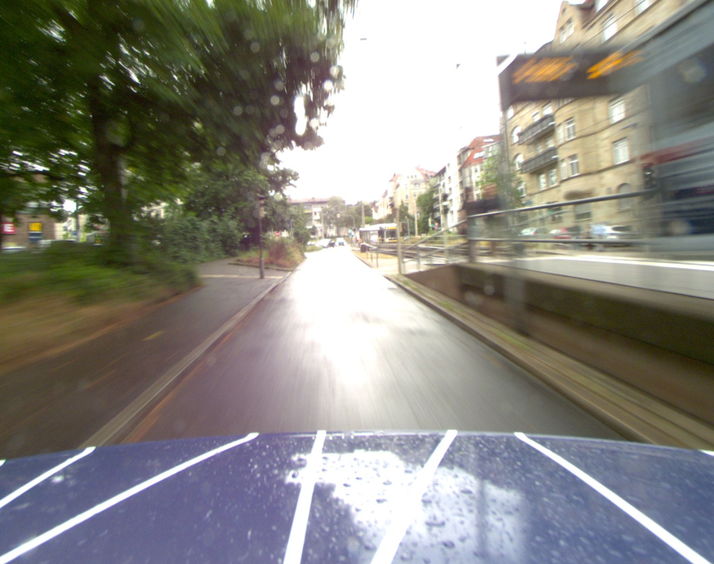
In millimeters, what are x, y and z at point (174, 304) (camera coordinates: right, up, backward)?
(-4579, -535, -9290)

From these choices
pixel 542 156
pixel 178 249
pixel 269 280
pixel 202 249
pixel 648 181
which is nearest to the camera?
pixel 648 181

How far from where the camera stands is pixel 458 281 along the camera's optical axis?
7.66 metres

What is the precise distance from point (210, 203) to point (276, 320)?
2100 centimetres

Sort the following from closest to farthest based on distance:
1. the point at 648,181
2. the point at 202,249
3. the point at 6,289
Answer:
the point at 648,181
the point at 6,289
the point at 202,249

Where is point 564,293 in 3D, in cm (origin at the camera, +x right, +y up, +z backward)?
(215, -10, -437)

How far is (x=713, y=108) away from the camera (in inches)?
107

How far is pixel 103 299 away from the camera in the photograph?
7.43 metres

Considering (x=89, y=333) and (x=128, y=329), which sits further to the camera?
(x=128, y=329)

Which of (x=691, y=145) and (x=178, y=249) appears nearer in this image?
(x=691, y=145)

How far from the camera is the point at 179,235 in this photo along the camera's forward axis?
18606 mm

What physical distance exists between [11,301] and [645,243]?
26.4ft

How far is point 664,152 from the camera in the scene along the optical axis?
10.3 ft

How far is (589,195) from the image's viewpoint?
35.4 m

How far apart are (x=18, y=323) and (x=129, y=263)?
13.3ft

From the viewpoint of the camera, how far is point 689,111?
9.39 ft

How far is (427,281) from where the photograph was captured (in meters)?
10.4

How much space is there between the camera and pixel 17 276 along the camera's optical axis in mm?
6198

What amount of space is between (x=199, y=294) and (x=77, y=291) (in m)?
4.12

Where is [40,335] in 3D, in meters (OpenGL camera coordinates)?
(-4.52, -0.76, -5.18)

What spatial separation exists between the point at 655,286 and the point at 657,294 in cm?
58

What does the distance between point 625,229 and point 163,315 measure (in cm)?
842
